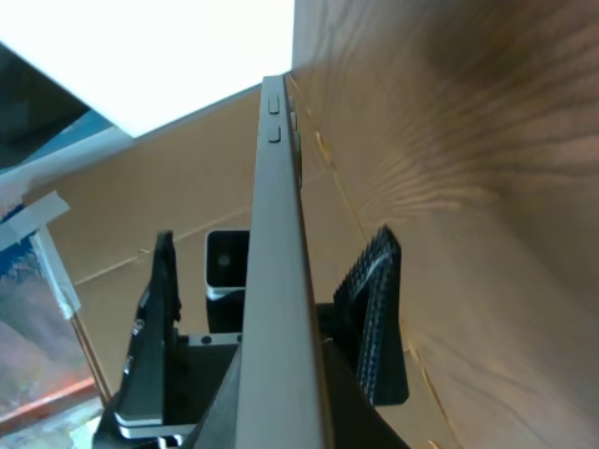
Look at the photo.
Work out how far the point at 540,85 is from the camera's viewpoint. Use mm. 216 mm.
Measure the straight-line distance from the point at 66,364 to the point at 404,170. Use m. 0.720 m.
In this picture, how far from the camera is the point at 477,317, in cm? 43.2 cm.
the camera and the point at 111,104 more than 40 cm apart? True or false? True.
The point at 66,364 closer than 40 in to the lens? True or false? True.
